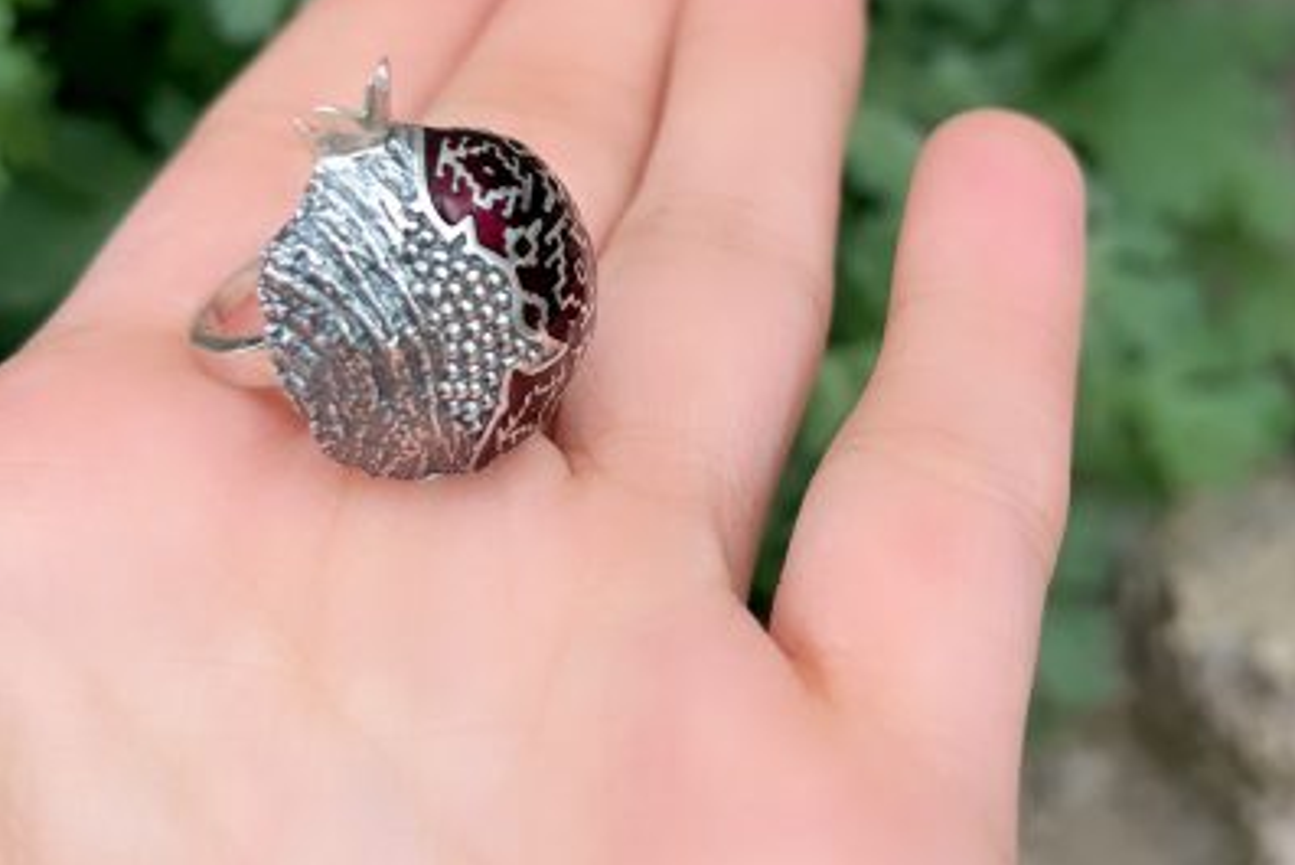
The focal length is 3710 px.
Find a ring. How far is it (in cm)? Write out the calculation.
Pixel: (412, 295)
Endpoints: (236, 383), (562, 184)
Size in pixels = sqrt((562 - 236)^2 + (383 - 184)^2) = 382 px
Real size ≈ 2.5 cm
Distance = focal length * real size / size in pixels = 3710 * 2.5 / 382 = 24.3 cm
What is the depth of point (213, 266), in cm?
26.3
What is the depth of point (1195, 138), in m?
0.320
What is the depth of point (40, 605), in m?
0.233
